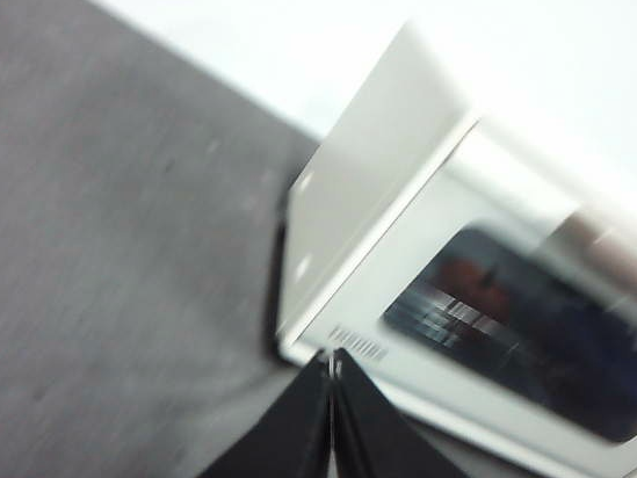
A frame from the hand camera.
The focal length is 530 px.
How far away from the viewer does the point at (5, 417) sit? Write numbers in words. nine inches
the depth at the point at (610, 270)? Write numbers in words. ten inches
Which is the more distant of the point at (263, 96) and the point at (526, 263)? the point at (263, 96)
